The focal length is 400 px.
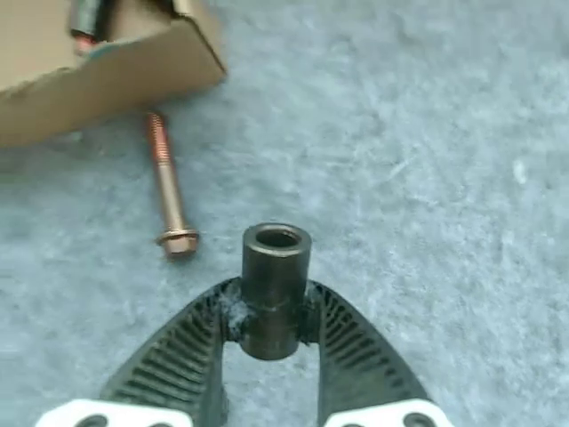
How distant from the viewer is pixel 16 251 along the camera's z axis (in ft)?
0.69

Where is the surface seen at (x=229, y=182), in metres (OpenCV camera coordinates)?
(-0.033, -0.015, 0.200)

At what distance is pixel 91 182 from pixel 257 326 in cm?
15.1

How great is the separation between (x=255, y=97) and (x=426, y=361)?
5.85 inches

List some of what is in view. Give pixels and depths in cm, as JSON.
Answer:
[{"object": "black sleeve", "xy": [274, 282], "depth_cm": 10.0}, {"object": "loose bolt", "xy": [166, 186], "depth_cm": 19.5}]

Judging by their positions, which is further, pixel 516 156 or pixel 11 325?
pixel 11 325

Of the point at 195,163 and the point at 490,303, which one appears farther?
the point at 195,163

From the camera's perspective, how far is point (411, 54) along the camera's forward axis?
0.20m

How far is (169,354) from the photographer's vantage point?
87mm

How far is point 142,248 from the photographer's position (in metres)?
0.20

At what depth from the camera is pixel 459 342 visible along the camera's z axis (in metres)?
0.17

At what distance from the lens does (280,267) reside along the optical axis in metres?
0.10

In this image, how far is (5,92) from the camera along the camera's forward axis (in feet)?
0.55

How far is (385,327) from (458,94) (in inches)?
4.47

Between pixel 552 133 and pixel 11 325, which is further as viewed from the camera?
pixel 11 325

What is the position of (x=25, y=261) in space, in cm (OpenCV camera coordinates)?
(-14.1, 2.5, 21.0)

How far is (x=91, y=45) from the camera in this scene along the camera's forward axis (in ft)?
0.68

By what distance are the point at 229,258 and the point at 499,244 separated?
0.12m
